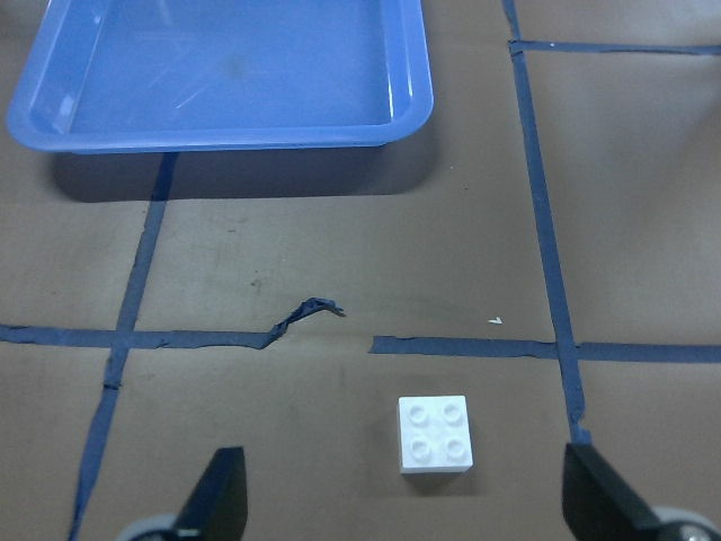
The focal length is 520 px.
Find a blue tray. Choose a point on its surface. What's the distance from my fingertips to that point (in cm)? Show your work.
Where the fingertips would meet: pixel (402, 462), depth ~ 16.0 cm
Blue tray: pixel (126, 76), depth ~ 37.8 cm
Ahead = object depth - fingertip depth = 37.8 - 16.0 = 21.8 cm
Right of the fingertips ~ -18.6 cm
Down from the fingertips ~ -19.9 cm
Total distance = sqrt(ahead**2 + right**2 + down**2) = sqrt(21.8**2 + (-18.6)**2 + (-19.9)**2) = 34.9 cm
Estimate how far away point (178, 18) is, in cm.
40.9
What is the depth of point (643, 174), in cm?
33.7
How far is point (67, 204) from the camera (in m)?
0.32
